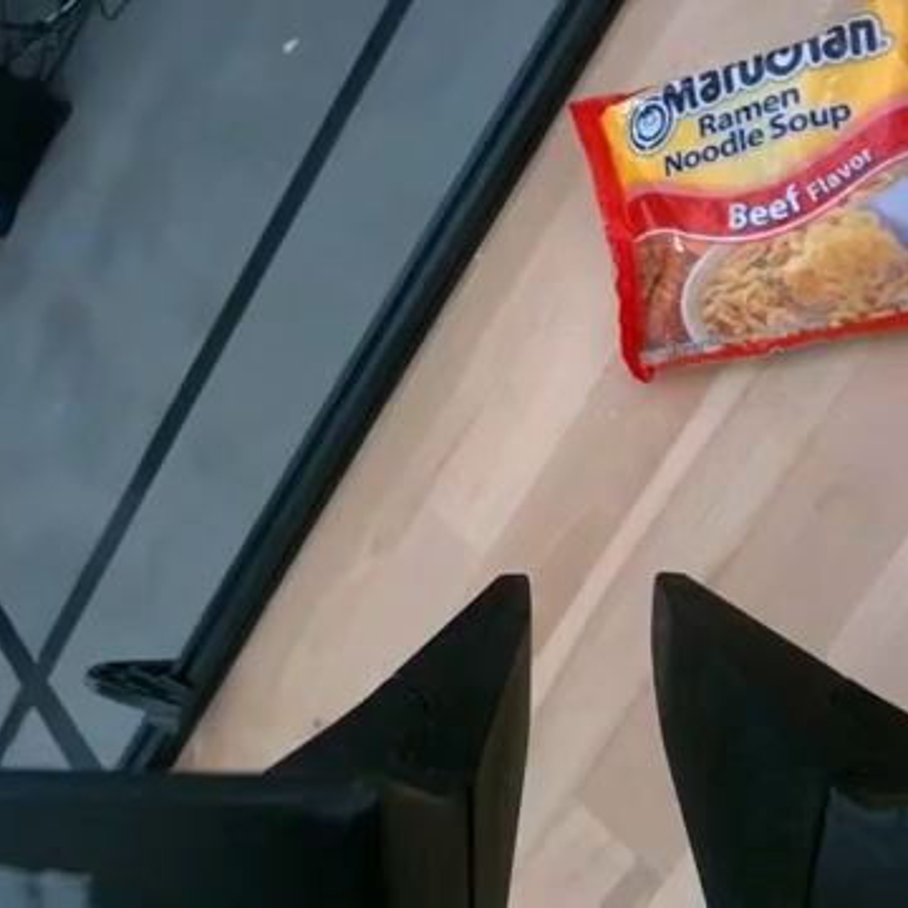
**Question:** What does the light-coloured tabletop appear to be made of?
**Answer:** The tabletop appears to be made of wood.

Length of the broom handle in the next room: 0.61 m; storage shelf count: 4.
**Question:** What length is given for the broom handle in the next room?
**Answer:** The broom handle's length is given as 0.61 m.

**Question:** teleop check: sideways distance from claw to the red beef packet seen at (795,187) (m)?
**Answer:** right by 0.091

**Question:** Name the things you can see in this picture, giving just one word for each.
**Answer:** Packet, table, gripper, floor, tape

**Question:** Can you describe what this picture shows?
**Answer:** A gripper with two dark jaws is held over a light wooden table with a packet of Maruchan beef ramen on it, beside a grey floor marked with dark lines.

